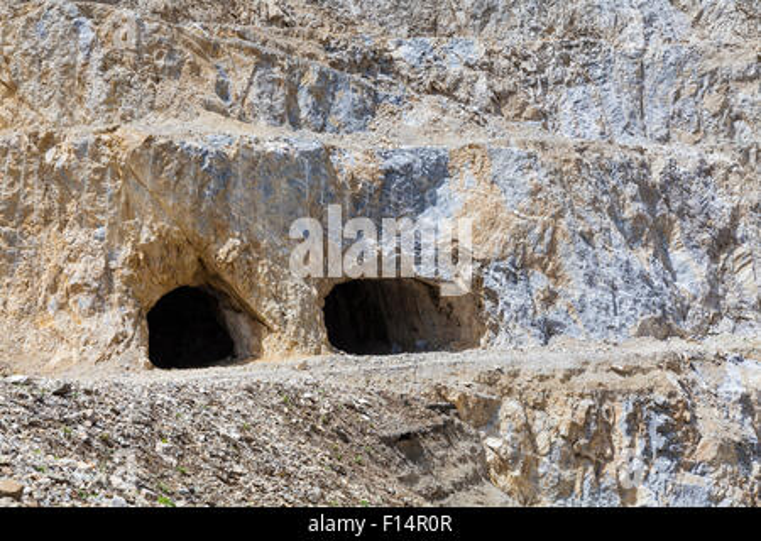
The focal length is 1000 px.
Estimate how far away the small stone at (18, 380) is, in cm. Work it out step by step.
Endpoints: (5, 379), (29, 379)
Real span ≈ 31.4 cm
Span in the image = 29 - 5 = 24 px
Depth = focal length × real span / span in the image = 1000 × 31.4 / 24 = 1308.3 cm
